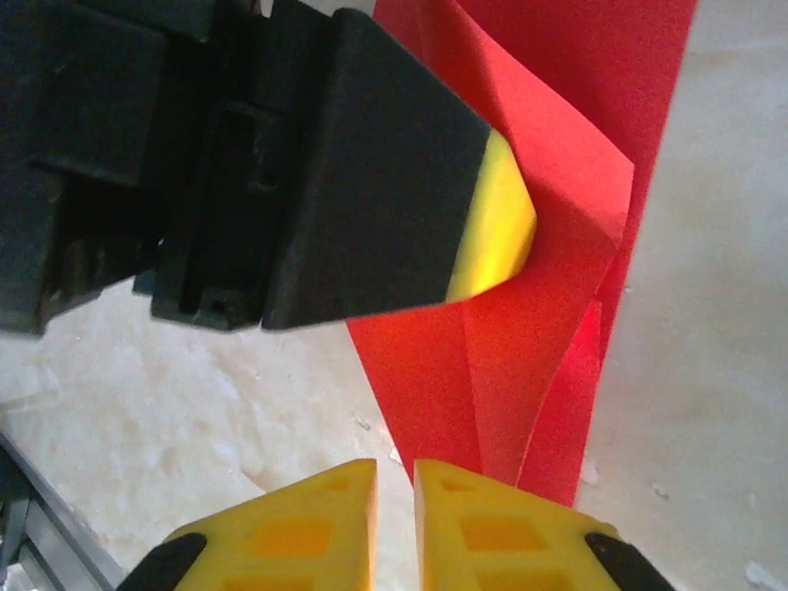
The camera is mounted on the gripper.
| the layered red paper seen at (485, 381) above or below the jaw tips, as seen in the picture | Above |
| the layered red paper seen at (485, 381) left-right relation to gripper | Right |
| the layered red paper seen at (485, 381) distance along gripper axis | 41 mm |
